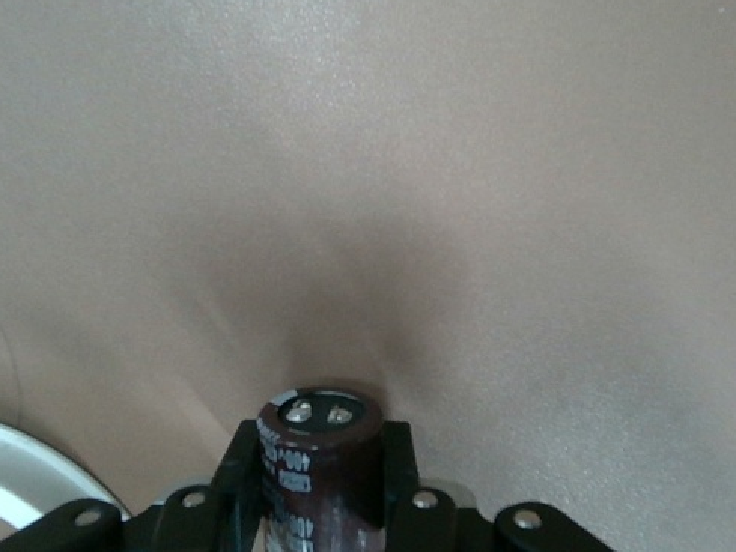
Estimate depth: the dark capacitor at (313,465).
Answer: 12.9 cm.
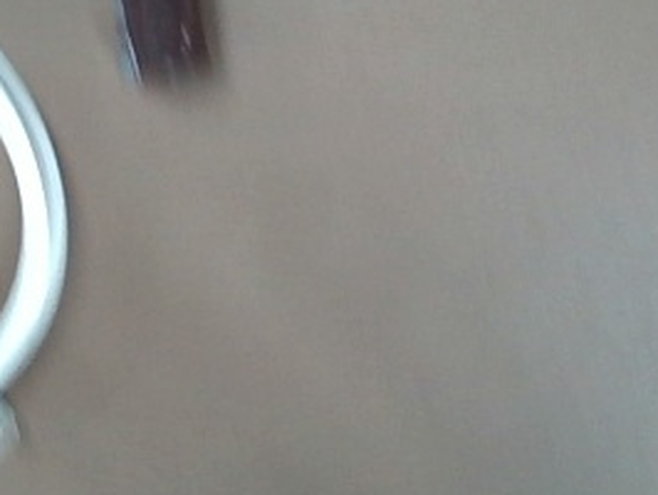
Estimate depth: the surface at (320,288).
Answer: 33.1 cm.
